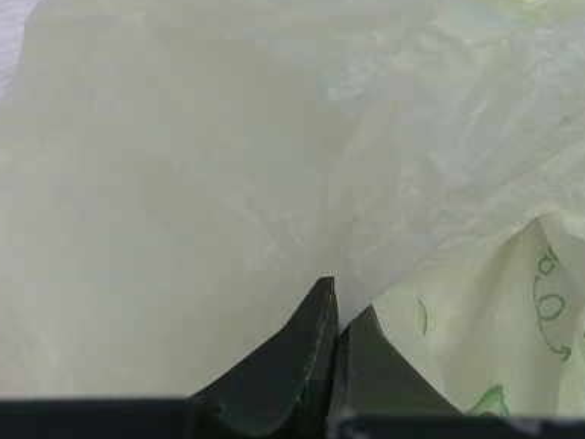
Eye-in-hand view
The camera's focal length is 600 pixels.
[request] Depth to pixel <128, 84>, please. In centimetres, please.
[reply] roughly 25.6 centimetres
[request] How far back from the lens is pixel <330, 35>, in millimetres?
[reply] roughly 226 millimetres
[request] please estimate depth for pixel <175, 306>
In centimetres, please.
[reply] roughly 24.0 centimetres
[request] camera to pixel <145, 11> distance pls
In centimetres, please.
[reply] roughly 25.3 centimetres
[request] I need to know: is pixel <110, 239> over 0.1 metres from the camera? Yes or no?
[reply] yes
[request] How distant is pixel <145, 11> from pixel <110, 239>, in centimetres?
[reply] roughly 9.4 centimetres
